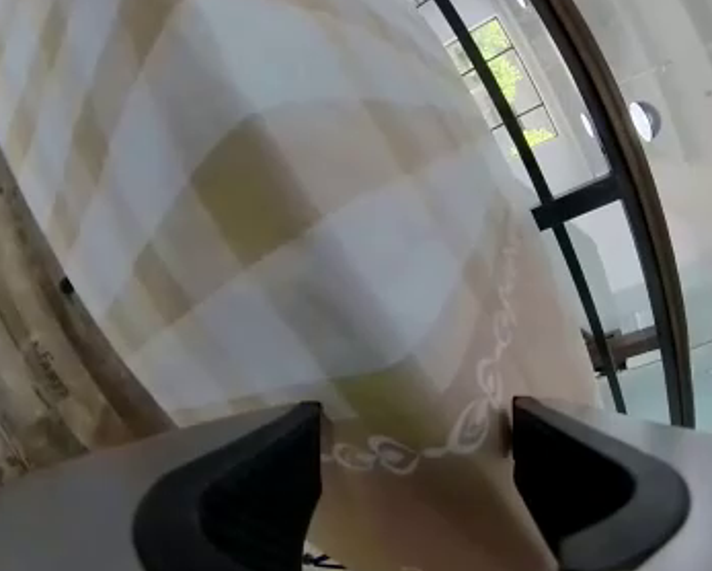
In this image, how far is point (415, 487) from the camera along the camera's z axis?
83mm

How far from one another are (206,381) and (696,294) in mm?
4202

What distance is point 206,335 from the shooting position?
0.10 metres

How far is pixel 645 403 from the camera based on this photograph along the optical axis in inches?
100.13

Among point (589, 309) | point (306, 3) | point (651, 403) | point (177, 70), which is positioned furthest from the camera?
point (651, 403)

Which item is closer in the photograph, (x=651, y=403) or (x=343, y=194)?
(x=343, y=194)

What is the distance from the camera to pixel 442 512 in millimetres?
83

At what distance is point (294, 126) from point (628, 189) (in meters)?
0.72

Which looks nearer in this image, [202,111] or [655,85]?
[202,111]

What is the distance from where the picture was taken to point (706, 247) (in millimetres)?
1846

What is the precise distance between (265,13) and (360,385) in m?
0.11

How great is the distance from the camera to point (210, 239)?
0.269ft

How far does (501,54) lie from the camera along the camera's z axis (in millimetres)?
4493

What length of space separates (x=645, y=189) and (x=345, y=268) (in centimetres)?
72.0

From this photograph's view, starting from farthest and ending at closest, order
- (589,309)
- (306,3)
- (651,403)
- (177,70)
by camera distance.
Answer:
(651,403) → (589,309) → (306,3) → (177,70)

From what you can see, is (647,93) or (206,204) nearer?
(206,204)

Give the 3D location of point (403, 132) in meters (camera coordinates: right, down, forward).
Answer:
(0.016, -0.056, 0.105)

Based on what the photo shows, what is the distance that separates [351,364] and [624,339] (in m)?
2.72

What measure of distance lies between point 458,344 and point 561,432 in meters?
0.04

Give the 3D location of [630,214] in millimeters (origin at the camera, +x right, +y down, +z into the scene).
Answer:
(584, -145, 492)

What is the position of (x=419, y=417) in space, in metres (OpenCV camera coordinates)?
(0.015, 0.034, 0.076)

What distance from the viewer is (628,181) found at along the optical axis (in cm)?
46.1

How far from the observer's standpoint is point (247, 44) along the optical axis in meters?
0.07
